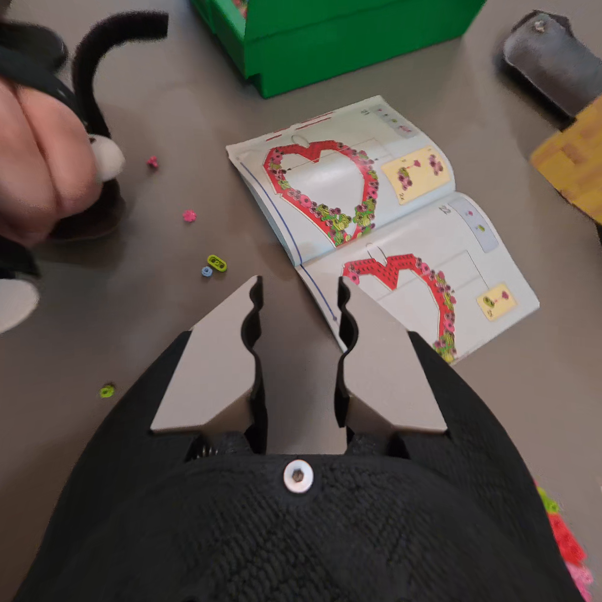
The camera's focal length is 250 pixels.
The grey tabletop at (146,325) appears at a camera distance of 7.1 in.
The open instruction booklet at (384,228) is at a depth of 8.5 in.
Measured point to point, the grey tabletop at (146,325) and the lime stud at (106,391) are 1.8 in apart.
The depth of the lime stud at (106,391) is 6.4 in.
The green box at (325,42) has a depth from the camera of 8.7 in.
The distance from the camera to the blue stud at (206,271) is 7.6 in.
From the viewpoint of this photo, point (380,2) is 8.3 in away.
The range from the camera to point (457,235) is 8.4 in.
